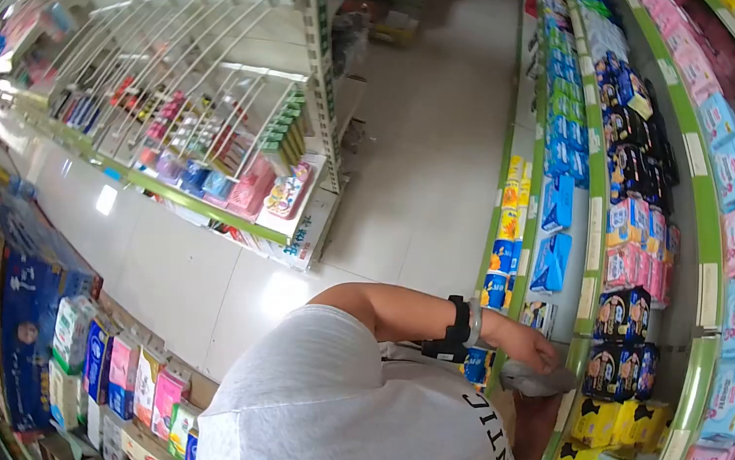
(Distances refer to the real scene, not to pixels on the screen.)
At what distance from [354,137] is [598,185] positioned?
1.077 metres

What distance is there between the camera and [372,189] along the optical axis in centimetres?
150.7

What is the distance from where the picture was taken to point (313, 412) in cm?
13.7

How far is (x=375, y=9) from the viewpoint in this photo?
1.519 meters

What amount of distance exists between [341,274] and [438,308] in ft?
3.416

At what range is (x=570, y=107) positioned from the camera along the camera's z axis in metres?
1.008

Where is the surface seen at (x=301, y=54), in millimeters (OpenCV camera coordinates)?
(-163, -402, 602)

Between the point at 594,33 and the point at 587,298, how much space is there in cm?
100.1

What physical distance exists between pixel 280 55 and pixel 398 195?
99.9cm

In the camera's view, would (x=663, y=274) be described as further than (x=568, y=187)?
No

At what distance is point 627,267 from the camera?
473 millimetres

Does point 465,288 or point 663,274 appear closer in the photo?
point 663,274

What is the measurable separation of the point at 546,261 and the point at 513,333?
0.626 metres

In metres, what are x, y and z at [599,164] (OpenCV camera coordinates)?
(0.646, -0.178, 0.644)

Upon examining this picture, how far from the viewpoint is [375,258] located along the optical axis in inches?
56.12

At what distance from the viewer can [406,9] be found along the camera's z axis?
5.169 ft

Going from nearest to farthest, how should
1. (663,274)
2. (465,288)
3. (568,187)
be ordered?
(663,274) < (568,187) < (465,288)

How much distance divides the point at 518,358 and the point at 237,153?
0.846m

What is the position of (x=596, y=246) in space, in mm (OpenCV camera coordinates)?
(563, 49, 589)

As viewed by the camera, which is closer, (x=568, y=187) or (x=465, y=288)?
(x=568, y=187)

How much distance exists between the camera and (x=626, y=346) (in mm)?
409

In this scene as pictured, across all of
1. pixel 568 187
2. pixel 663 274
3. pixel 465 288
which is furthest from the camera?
pixel 465 288

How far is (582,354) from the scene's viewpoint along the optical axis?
20.76 inches
